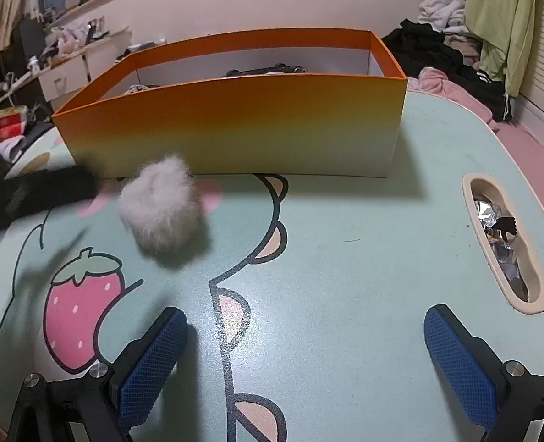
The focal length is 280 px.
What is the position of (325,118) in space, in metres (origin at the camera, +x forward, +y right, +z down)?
(0.140, 0.027, -0.054)

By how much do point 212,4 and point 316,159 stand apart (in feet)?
4.755

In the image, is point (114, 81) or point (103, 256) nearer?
point (103, 256)

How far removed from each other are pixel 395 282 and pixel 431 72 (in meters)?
0.832

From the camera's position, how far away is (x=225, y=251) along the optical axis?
0.465 ft

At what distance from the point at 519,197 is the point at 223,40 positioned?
11.15 inches

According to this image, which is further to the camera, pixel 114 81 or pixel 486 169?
pixel 114 81

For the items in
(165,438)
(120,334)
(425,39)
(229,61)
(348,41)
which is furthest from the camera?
(425,39)

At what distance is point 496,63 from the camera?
0.706 meters

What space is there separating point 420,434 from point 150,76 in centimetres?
35.4

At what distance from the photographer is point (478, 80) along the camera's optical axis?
2.426 ft

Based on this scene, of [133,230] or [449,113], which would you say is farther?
[449,113]

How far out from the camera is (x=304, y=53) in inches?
8.93

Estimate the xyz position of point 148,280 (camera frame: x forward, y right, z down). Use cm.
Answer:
(13.5, -6.5, 3.0)

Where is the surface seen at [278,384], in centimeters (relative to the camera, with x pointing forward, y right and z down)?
(9.6, 0.1, 6.3)

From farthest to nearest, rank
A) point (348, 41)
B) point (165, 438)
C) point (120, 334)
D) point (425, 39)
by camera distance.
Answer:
1. point (425, 39)
2. point (348, 41)
3. point (120, 334)
4. point (165, 438)

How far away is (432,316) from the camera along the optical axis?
93 mm

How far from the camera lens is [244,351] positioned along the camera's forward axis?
0.107 metres

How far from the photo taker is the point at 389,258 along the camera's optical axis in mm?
127

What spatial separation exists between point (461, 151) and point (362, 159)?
0.308 feet

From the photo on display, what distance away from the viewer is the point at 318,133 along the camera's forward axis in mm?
148

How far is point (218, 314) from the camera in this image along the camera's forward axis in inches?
4.70

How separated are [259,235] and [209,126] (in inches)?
2.72
